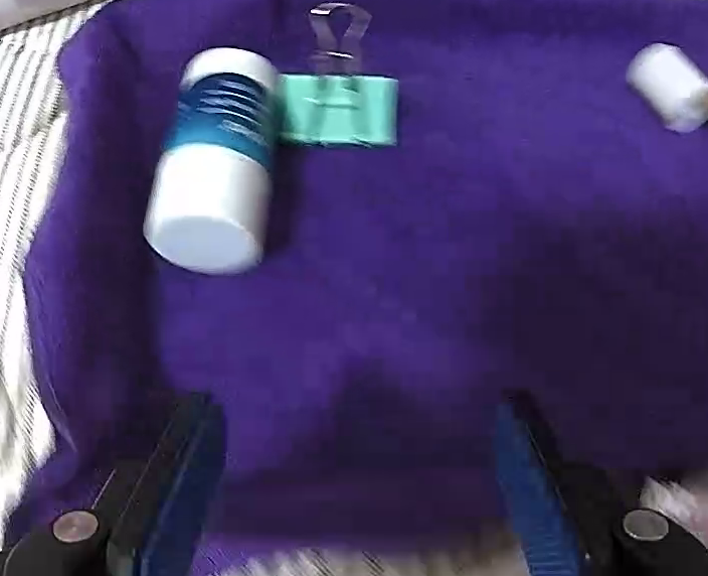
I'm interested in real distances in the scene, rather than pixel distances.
What's the straight distance from pixel <465, 27> over to pixel <347, 488>?
=> The distance of pixel <465, 27> from pixel <347, 488> is about 0.206 metres.
depth from camera for pixel <110, 69>
=> Along the camera's viewing axis, pixel <110, 69> is 0.216 metres out.
is pixel <241, 146> behind pixel <465, 27> depth-wise
=> No.
